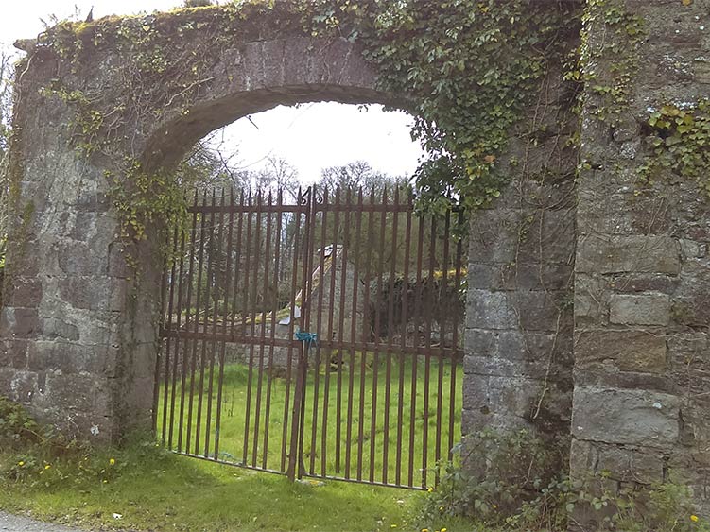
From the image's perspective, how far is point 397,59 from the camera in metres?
4.53

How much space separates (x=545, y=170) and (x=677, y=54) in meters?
1.09

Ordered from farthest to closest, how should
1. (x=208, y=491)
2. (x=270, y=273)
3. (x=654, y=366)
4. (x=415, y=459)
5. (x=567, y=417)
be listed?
1. (x=270, y=273)
2. (x=415, y=459)
3. (x=208, y=491)
4. (x=567, y=417)
5. (x=654, y=366)

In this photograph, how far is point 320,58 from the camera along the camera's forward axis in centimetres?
479

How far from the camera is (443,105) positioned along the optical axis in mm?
4340

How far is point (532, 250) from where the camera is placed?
413cm

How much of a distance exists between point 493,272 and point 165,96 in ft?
10.0

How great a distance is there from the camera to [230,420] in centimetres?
775

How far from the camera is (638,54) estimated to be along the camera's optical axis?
3.33m

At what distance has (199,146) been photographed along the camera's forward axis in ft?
23.6

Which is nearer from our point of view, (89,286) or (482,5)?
(482,5)

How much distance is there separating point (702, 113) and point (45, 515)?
4.70 metres

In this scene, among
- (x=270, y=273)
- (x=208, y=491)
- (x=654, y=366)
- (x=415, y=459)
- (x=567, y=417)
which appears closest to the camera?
(x=654, y=366)

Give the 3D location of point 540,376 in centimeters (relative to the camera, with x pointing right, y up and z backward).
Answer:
(118, -70, -405)

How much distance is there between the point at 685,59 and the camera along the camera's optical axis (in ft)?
10.7

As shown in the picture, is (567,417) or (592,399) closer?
(592,399)

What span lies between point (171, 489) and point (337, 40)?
3651mm

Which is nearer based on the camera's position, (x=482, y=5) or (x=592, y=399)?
(x=592, y=399)

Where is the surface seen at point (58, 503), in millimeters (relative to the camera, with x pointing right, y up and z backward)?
(-2117, -1692, -4435)

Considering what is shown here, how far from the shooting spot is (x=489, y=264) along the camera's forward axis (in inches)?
166

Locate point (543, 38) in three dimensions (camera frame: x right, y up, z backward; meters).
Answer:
(1.24, 1.50, -4.19)

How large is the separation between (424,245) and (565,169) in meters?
4.93

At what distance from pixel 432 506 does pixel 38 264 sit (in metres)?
3.90
